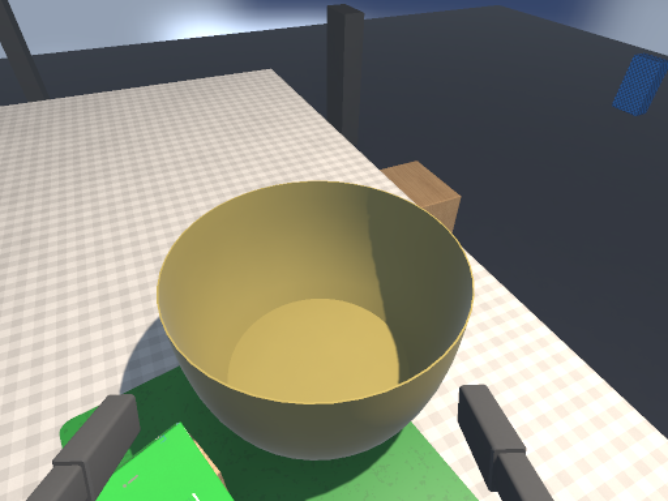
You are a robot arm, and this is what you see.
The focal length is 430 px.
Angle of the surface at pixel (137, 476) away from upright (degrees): 55°
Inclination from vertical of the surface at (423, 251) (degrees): 4°
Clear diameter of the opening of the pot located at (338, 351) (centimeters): 19 cm
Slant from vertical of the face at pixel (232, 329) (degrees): 27°
